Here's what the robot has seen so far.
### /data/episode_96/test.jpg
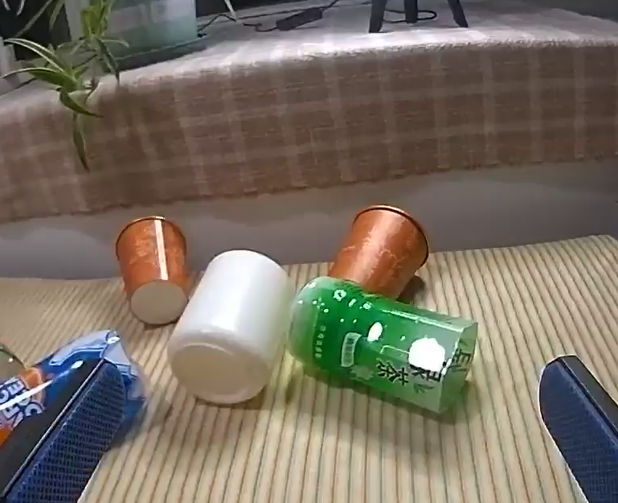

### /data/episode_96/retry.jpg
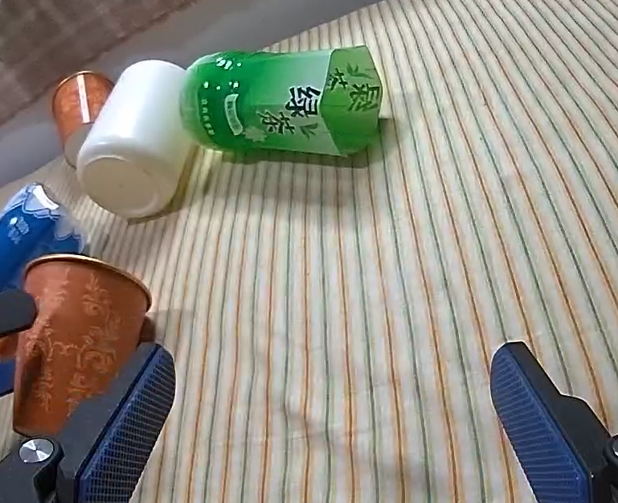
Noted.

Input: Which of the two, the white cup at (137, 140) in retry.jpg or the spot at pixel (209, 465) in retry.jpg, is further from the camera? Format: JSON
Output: {"value": "white cup at (137, 140) in retry.jpg"}
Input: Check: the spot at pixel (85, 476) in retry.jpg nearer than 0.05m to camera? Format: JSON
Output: {"value": false}
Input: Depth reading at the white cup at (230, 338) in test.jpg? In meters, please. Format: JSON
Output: {"value_m": 0.304}
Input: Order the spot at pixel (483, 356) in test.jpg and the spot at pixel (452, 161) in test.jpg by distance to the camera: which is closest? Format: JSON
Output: {"value": "spot at pixel (483, 356) in test.jpg"}
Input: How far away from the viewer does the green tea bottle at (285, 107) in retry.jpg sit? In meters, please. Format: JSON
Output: {"value_m": 0.247}
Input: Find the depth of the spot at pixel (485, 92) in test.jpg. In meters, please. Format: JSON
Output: {"value_m": 0.421}
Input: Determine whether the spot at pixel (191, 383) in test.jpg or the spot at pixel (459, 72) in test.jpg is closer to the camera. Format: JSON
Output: {"value": "spot at pixel (191, 383) in test.jpg"}
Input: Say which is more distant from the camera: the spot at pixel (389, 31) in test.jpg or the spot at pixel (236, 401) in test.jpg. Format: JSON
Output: {"value": "spot at pixel (389, 31) in test.jpg"}
